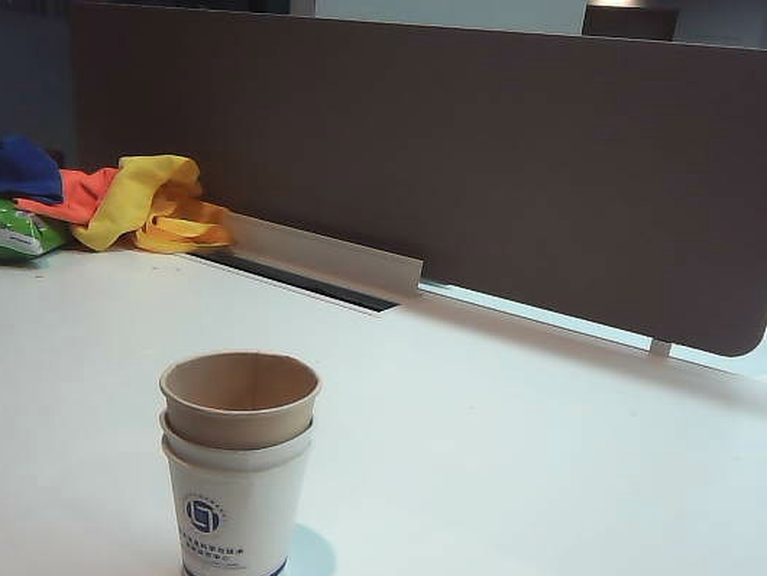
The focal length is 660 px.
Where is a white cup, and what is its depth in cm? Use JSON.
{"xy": [236, 498], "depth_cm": 31.3}
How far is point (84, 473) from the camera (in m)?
0.439
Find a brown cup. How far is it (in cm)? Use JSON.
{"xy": [229, 398], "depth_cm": 36.1}
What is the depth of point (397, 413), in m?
0.575
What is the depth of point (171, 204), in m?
1.026
